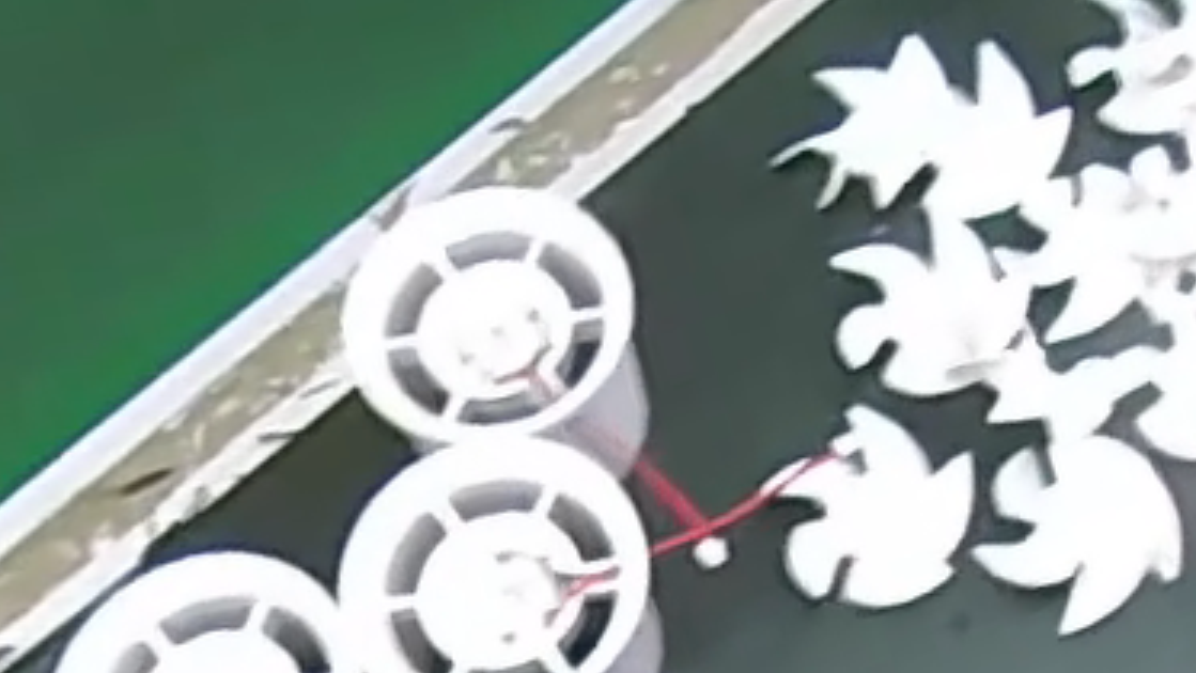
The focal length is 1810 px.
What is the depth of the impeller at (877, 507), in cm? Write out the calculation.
Edge pixels: (869, 407), (869, 611)
Actual size ≈ 4.5 cm
Apparent size = 611 − 407 = 204 px
Depth = focal length × actual size / apparent size = 1810 × 4.5 / 204 = 39.9 cm
